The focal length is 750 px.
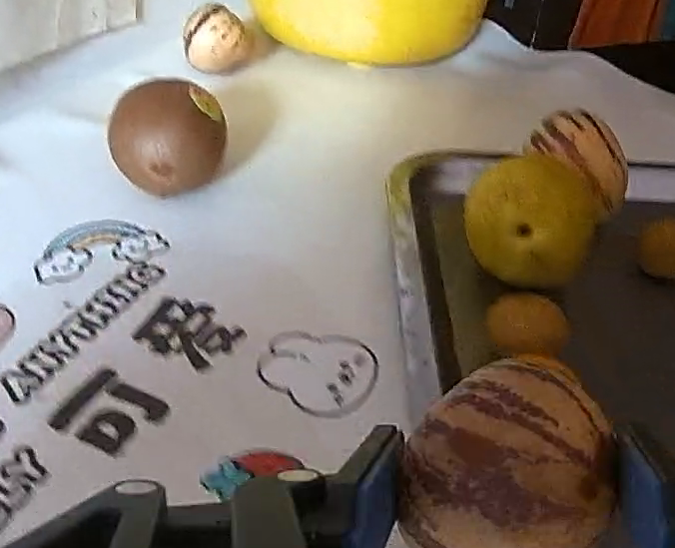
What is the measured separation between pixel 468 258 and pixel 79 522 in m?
0.247

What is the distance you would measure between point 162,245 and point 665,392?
0.697 feet

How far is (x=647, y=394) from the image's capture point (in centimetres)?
25.3

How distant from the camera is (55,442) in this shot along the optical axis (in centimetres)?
21.9

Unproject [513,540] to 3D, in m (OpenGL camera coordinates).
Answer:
(0.031, -0.049, -0.126)

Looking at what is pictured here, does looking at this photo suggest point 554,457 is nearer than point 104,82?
Yes

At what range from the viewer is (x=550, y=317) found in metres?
0.255

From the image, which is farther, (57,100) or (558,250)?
(57,100)

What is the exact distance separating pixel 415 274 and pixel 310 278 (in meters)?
0.044

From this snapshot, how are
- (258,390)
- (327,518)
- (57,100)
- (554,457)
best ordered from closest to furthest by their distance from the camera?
(327,518) → (554,457) → (258,390) → (57,100)

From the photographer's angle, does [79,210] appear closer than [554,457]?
No

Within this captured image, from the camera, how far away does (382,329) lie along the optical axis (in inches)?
10.96

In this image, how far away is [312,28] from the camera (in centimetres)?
46.9

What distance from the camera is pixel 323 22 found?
0.462 m

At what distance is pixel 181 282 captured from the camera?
29.2 centimetres

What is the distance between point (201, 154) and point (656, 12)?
91.7 cm

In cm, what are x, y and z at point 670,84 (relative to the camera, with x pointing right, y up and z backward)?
(56.2, 33.1, -115.1)

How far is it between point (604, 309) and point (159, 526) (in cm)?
24.1

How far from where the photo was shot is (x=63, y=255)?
0.984 ft

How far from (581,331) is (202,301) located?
0.489ft

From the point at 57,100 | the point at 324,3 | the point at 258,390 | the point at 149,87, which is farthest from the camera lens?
the point at 324,3

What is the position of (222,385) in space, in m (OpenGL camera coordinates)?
(-0.040, -0.037, -0.248)

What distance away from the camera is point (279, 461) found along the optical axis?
22.3 centimetres
